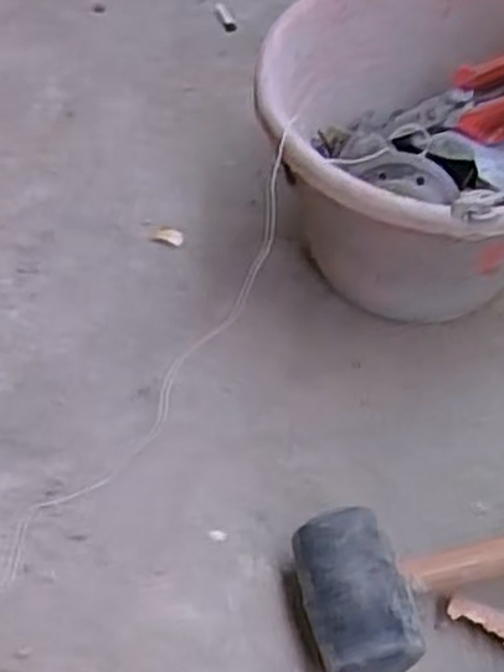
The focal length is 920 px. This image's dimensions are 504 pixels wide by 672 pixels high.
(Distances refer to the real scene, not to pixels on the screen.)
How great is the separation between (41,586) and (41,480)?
74 millimetres

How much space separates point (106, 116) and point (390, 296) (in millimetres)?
329

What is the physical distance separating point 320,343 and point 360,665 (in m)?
0.25

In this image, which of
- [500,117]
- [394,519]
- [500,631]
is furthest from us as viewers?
[500,117]

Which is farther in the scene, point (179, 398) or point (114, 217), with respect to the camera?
point (114, 217)

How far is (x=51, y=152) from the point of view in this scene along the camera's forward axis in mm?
782

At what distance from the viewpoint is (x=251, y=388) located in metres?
0.65

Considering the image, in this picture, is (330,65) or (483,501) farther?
(330,65)

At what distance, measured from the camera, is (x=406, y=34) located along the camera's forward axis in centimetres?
70.9

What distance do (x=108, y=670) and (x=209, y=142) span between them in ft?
1.50

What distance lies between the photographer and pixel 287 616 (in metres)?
0.55

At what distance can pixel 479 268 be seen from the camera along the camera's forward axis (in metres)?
0.62

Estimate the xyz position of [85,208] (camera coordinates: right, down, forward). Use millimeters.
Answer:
(-133, -102, 744)

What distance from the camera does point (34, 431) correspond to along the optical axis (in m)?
0.62

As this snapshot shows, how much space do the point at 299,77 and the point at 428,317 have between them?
0.650 feet

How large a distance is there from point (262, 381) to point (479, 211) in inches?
7.76

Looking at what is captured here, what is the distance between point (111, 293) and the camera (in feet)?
2.28

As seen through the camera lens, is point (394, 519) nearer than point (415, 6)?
Yes

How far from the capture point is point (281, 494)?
0.60 metres

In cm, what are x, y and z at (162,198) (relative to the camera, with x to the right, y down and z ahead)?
(-7.4, -11.3, 76.2)

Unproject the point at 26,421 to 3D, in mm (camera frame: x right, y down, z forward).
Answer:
(-153, 58, 625)

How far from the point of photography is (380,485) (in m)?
0.61

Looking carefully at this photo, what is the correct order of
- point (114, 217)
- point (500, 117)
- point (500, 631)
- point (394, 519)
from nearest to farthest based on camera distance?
1. point (500, 631)
2. point (394, 519)
3. point (500, 117)
4. point (114, 217)
